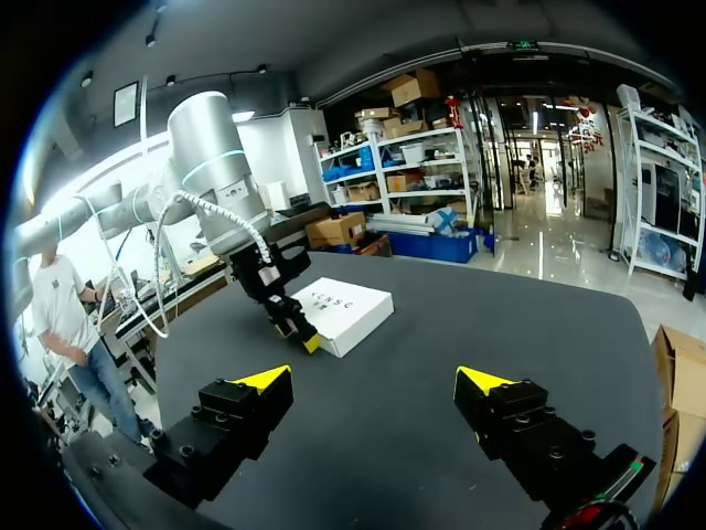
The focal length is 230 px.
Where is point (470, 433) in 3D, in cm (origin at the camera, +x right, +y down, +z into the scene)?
(10.9, 16.3, 19.5)

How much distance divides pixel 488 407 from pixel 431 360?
0.836 ft

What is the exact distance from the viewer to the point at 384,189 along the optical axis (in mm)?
2943

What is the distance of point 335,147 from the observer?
3.178 meters

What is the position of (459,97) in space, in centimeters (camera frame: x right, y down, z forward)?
(101.1, -208.1, 185.1)

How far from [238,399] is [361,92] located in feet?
13.216

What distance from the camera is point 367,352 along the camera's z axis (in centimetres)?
35.4

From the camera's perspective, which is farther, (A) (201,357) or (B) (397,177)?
(B) (397,177)

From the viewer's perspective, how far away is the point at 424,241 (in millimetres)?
2470

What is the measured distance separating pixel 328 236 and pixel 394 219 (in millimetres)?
920

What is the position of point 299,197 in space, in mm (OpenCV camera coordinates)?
(-1094, -1332, 3336)

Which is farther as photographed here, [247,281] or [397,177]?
[397,177]

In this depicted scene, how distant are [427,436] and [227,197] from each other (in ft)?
1.174

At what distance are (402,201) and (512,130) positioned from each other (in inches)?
163.99

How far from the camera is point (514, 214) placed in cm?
365.6

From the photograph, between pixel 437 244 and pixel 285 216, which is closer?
pixel 437 244

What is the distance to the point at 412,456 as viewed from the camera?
0.189 metres

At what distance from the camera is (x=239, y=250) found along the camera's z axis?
0.264 m

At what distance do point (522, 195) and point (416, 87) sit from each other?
465.7cm

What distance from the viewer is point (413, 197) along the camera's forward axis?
305.2 cm

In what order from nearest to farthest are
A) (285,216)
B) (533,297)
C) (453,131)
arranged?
(533,297) → (453,131) → (285,216)

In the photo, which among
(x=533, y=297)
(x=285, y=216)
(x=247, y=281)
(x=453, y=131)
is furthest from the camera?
(x=285, y=216)

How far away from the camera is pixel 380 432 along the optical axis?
225mm
